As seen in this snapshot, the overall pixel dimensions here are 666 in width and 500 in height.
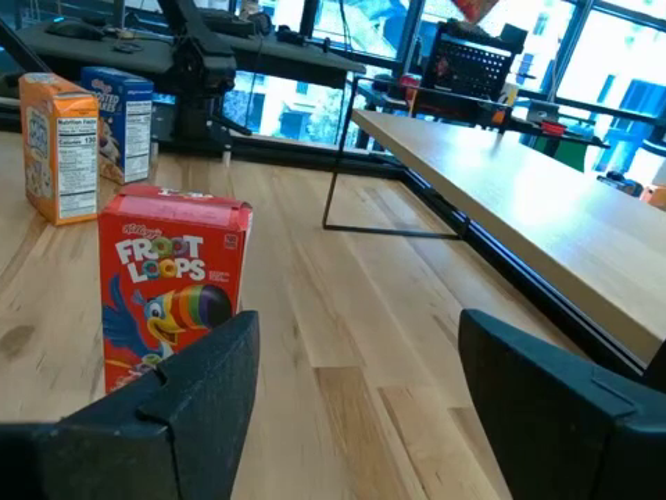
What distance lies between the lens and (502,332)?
0.295ft

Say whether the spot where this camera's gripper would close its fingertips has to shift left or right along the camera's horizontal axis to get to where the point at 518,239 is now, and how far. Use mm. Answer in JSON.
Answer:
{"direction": "right", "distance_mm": 91}

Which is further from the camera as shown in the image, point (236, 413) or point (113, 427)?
point (236, 413)

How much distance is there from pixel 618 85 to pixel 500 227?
4612 millimetres

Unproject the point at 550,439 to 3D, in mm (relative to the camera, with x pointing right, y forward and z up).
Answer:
(34, 71, -30)

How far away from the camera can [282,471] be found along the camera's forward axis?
250 mm

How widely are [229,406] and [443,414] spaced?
270mm

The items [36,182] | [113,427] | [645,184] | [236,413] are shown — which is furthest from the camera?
[645,184]

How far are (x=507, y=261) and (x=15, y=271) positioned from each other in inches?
20.15

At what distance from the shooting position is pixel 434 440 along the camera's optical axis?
0.296m

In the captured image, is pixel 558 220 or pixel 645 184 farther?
pixel 645 184

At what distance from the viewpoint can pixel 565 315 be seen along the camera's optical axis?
469 millimetres

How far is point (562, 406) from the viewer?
0.067 meters

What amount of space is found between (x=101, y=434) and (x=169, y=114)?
806mm

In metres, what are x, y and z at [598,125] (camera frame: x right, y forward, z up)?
(2.408, 4.102, 1.127)

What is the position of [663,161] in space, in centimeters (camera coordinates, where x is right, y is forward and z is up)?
(307.1, 420.5, 81.8)

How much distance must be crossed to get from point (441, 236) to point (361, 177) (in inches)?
8.79

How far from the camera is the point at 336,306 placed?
1.347ft

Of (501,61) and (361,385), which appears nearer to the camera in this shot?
(361,385)

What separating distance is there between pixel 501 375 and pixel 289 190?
0.582m

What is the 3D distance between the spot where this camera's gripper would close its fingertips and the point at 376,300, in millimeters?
330

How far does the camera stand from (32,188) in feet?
1.429

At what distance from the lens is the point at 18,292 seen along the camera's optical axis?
1.085ft

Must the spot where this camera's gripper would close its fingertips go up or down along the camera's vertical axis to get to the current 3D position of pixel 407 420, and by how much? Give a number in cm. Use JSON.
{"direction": "down", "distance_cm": 9.7}

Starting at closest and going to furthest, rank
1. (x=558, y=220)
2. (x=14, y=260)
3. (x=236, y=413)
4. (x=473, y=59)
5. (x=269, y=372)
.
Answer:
(x=236, y=413) → (x=558, y=220) → (x=269, y=372) → (x=14, y=260) → (x=473, y=59)

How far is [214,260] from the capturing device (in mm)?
234

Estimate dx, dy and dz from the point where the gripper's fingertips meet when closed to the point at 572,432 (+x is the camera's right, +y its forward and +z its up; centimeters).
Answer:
(2.7, -4.4, -0.8)
